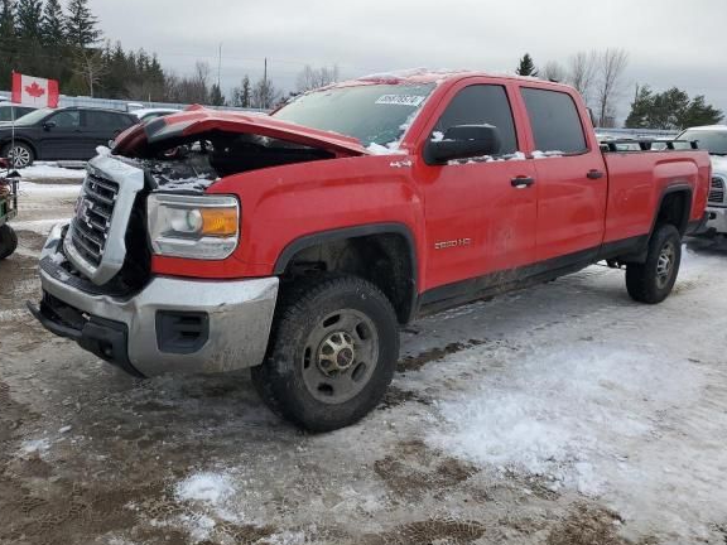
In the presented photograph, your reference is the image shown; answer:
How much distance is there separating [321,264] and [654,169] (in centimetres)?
383

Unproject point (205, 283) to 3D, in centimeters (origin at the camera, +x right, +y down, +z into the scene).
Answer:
(-72, 5, 300)

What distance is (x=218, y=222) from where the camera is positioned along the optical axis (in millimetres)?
2994

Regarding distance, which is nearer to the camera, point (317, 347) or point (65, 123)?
point (317, 347)

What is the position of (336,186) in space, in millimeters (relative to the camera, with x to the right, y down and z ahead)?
(-137, -438, 3352)

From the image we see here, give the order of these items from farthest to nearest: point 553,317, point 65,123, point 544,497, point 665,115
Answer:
point 665,115, point 65,123, point 553,317, point 544,497

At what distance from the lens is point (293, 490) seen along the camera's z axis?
9.88 feet

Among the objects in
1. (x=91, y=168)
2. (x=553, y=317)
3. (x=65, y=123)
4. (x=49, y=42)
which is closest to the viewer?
(x=91, y=168)

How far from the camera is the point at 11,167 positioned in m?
14.3

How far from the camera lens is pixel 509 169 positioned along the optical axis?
4.42 m

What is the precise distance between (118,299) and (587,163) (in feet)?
12.3

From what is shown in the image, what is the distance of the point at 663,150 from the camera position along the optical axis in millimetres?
6443

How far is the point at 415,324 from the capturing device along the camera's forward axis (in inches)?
219

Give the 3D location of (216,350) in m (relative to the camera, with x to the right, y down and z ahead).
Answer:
(-0.67, 0.35, 3.02)

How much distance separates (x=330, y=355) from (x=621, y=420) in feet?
5.84

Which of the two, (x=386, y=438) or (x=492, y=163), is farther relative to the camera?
(x=492, y=163)

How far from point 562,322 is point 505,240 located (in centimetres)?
167

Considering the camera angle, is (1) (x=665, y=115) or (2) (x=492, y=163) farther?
(1) (x=665, y=115)

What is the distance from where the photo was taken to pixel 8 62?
55698 mm

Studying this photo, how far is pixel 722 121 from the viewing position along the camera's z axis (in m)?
49.6

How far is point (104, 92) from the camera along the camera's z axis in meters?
58.0

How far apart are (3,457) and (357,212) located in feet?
6.93

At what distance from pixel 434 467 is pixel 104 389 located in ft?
6.85
